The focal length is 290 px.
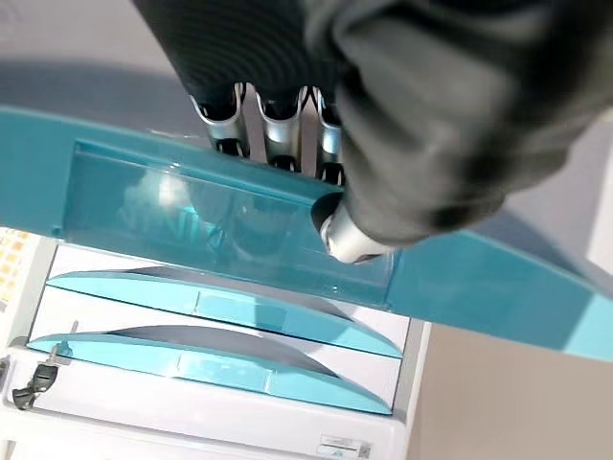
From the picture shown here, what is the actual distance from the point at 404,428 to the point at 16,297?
18.13 inches

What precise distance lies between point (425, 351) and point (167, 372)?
31.3 cm

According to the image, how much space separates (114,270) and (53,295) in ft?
0.217

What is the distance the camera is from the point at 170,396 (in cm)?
32.5

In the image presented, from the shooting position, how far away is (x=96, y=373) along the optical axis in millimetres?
318

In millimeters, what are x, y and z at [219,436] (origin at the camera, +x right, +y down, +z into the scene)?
(-90, 203, 329)

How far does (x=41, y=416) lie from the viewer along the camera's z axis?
305mm

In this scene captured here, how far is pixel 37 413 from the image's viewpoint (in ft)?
0.999

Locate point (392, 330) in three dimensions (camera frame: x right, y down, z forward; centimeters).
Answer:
(11.5, 9.7, 37.2)

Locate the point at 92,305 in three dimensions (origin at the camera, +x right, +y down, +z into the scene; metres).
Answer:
(-0.229, 0.057, 0.327)

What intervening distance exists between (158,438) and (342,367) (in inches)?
8.43

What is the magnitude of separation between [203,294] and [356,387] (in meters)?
0.214

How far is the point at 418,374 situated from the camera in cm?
37.4

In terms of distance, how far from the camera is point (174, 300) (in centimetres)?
33.7

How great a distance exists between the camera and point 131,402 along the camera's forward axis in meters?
0.320

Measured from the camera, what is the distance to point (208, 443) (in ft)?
1.068

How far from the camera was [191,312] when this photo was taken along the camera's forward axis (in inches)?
13.30
